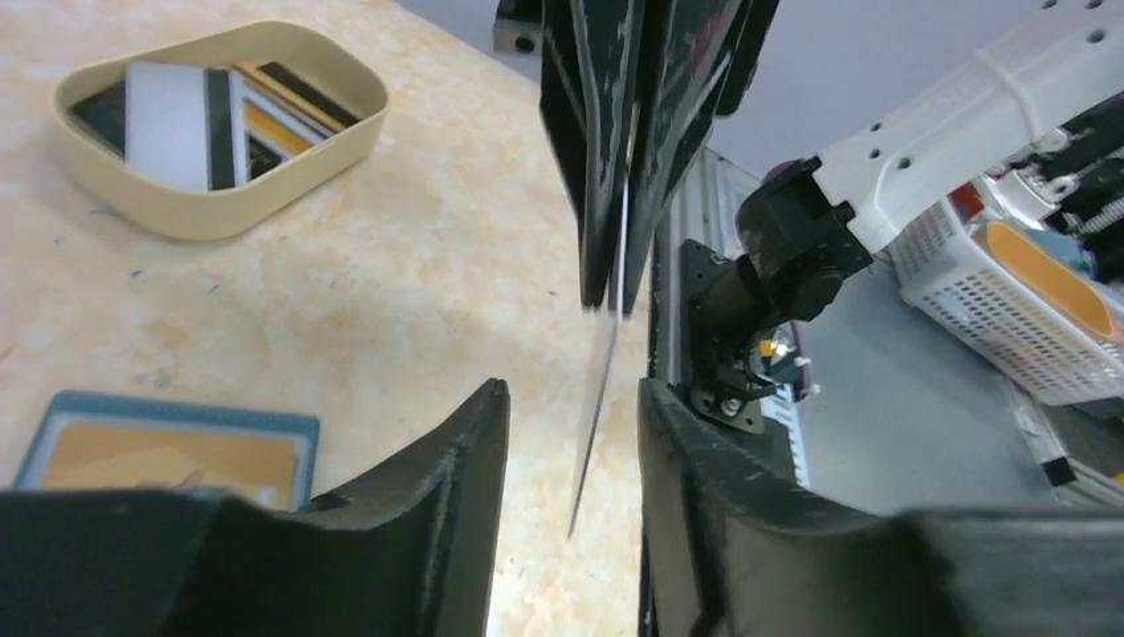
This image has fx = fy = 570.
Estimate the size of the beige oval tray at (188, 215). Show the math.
Real size ~ 18.9 cm
Edge pixels: (71, 174), (386, 91)
Apparent size = sqrt((386 - 71)**2 + (174 - 91)**2) = 326 px
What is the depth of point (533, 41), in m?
0.170
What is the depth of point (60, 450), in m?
0.223
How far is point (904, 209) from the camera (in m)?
0.352
